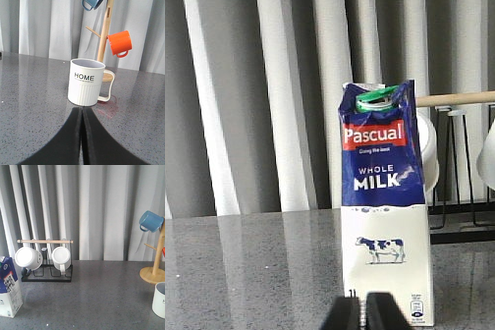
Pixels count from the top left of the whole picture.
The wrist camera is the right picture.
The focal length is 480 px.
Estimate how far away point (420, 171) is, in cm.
37.3
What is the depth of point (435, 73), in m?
0.765
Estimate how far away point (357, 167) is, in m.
0.367
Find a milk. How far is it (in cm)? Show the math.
Pixel: (387, 208)
Edge pixels: (341, 207), (424, 203)
Size in the image = √((424 - 341)² + (207 - 203)²) = 83 px
Actual size ≈ 6.5 cm
Depth = focal length × actual size / size in the image = 480 × 6.5 / 83 = 37.6 cm
